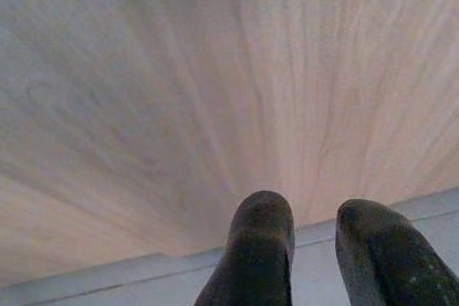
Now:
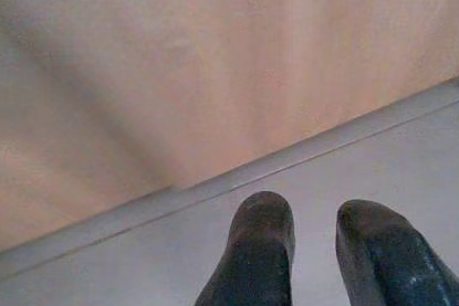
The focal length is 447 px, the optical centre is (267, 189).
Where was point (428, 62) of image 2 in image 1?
[447, 172]
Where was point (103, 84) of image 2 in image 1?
[85, 188]
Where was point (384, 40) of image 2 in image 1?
[395, 159]
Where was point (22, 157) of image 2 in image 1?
[6, 231]
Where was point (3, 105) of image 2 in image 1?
out of view
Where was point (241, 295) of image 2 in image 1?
on the gripper
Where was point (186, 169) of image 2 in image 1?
[181, 242]
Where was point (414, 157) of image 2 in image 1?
hidden
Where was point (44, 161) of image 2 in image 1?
[30, 234]
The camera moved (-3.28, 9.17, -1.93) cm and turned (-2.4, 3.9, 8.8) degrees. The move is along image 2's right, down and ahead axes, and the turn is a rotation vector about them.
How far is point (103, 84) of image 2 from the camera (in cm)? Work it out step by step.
Match in image 1: (85, 188)
Lens distortion: small
Corrected for the turn = (85, 188) rotated by (2.4, -3.9, -8.8) degrees = (49, 200)
Parallax in y = 200 - 84 = 116 px
Pixels from centre = 200 - 189 = 11 px
Depth = (focal length × move down - pixels from centre × move ahead) / parallax = (447 × 9.17 - 11 × (-1.93)) / 116 = (4098.99 - (-21.23)) / 116 = 4120.22 / 116 = 35.5 cm
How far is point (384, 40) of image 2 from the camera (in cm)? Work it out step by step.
Match in image 1: (395, 159)
Lens distortion: small
Corrected for the turn = (395, 159) rotated by (2.4, -3.9, -8.8) degrees = (356, 124)
Parallax in y = 124 - 40 = 84 px
Pixels from centre = 124 - 189 = -65 px
Depth = (focal length × move down - pixels from centre × move ahead) / parallax = (447 × 9.17 - (-65) × (-1.93)) / 84 = (4098.99 - 125.45) / 84 = 3973.54 / 84 = 47.3 cm
